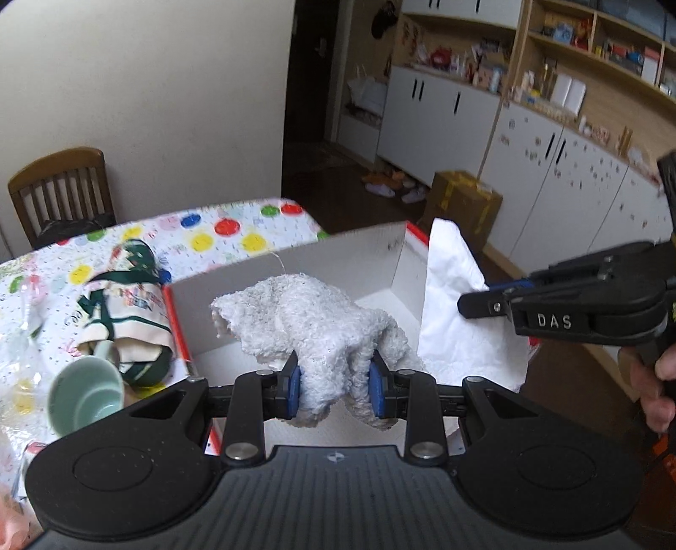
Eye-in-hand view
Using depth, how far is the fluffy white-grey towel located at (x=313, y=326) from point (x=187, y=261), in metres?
About 0.362 metres, straight-line.

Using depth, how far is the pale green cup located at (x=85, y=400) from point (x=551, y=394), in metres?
About 1.577 metres, straight-line.

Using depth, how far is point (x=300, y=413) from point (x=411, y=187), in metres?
About 2.483 metres, straight-line.

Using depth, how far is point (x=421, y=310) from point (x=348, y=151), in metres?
About 2.750 metres, straight-line.

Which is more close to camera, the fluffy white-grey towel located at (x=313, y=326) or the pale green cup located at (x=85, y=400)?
The fluffy white-grey towel, it seems.

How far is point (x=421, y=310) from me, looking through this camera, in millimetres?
Close to 388 millimetres.

